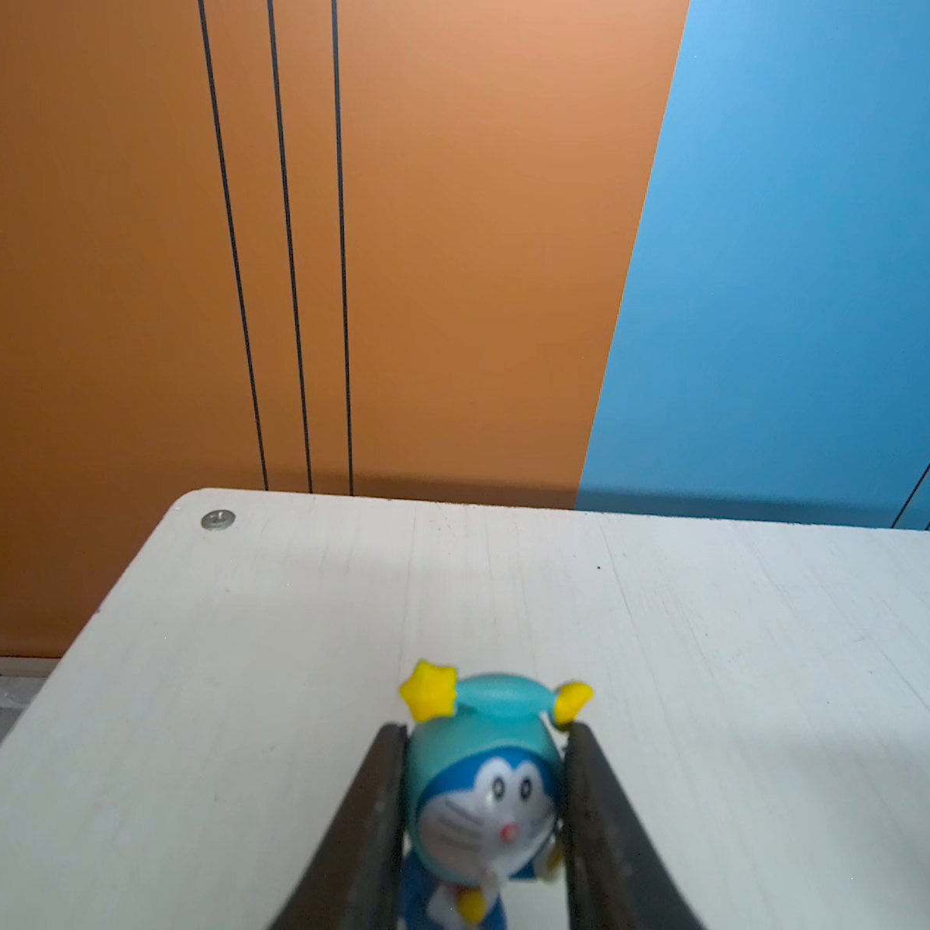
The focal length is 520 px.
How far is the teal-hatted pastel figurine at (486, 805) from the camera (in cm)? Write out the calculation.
True span ≈ 2.3 cm
Endpoints: (406, 794), (557, 815)
Apparent span = √((557 − 406)² + (815 − 794)²) = 152 px
Depth = focal length × true span ÷ apparent span = 520 × 2.3 ÷ 152 = 7.9 cm
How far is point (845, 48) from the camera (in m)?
0.310
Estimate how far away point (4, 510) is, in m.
0.450
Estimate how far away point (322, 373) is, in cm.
40.2
